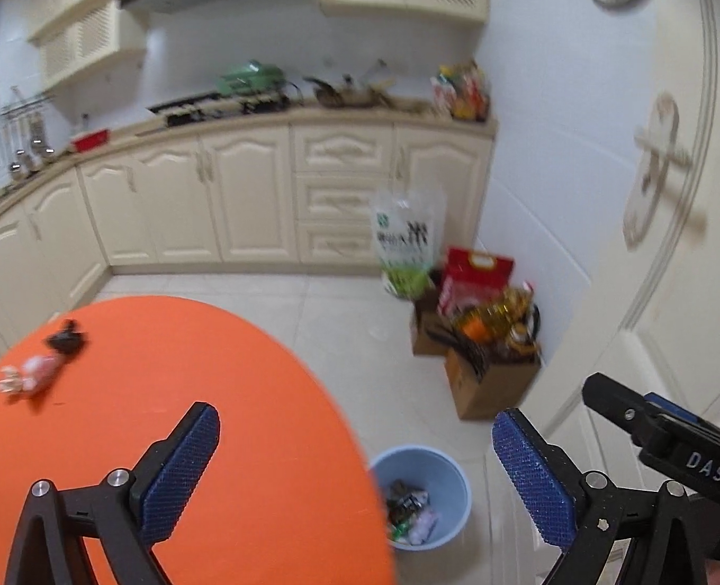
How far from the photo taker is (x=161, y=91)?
4.879 feet

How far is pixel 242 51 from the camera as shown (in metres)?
1.412

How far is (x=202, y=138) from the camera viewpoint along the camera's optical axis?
1234 millimetres

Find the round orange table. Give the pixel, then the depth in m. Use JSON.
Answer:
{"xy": [168, 357], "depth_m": 0.313}

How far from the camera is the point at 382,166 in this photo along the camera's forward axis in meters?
1.334

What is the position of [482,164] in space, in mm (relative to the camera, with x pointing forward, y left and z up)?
(1304, -519, 552)

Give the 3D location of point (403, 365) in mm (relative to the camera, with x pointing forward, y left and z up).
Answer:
(1247, -165, -275)

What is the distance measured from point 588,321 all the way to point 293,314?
46.08 inches

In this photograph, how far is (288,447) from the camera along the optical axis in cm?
24.4

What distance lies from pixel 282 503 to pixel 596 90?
95.5 cm

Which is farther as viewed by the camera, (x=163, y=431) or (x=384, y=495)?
(x=384, y=495)

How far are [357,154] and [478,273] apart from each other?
2.217ft

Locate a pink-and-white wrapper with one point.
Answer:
(30, 372)

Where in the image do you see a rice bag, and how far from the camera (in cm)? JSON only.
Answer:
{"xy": [405, 240], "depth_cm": 141.4}

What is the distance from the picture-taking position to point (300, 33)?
137.2cm

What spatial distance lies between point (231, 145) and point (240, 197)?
24.6cm

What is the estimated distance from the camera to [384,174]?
4.437ft

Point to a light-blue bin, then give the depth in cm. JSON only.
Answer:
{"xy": [454, 480], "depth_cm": 69.8}

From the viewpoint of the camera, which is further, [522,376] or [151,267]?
[151,267]

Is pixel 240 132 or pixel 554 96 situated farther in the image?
pixel 240 132

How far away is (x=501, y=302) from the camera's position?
984 mm
